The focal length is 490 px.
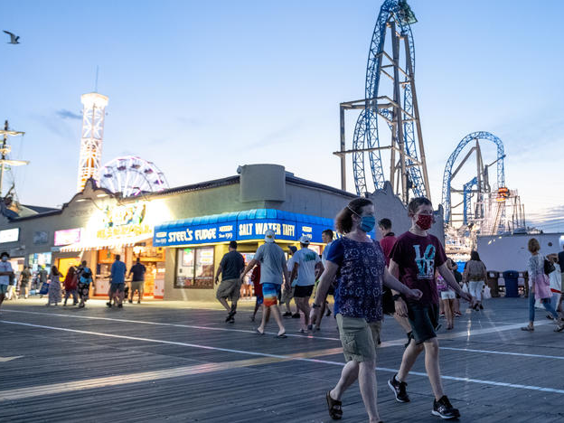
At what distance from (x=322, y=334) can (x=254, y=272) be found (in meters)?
3.56

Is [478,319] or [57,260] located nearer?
[478,319]

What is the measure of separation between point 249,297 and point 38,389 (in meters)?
18.8

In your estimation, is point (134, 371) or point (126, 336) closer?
point (134, 371)

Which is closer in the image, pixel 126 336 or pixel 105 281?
pixel 126 336

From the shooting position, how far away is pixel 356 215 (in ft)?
12.1

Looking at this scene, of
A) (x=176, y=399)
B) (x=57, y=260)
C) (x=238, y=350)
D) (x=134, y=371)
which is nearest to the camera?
(x=176, y=399)

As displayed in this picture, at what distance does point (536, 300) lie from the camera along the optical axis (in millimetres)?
9818

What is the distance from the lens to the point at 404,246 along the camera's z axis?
4092 millimetres

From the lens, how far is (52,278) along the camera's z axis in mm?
19211

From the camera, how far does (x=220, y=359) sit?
20.4ft

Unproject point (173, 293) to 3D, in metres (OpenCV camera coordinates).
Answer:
(-5.30, 3.98, 23.90)

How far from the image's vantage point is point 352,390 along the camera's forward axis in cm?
458

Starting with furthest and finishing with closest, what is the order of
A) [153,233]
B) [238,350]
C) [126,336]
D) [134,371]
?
[153,233], [126,336], [238,350], [134,371]

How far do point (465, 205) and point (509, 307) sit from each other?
55.1 metres

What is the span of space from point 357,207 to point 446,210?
5886 cm

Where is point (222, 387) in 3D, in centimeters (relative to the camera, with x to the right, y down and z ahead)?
(-56, 165, 462)

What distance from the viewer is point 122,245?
25837mm

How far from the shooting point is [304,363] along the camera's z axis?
19.5 ft

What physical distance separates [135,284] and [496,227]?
2116 inches

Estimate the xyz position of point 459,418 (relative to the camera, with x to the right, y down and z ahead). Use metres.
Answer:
(1.28, 1.50, 3.60)

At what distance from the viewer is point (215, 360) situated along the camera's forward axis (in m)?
6.16

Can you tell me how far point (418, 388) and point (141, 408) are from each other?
8.27 ft
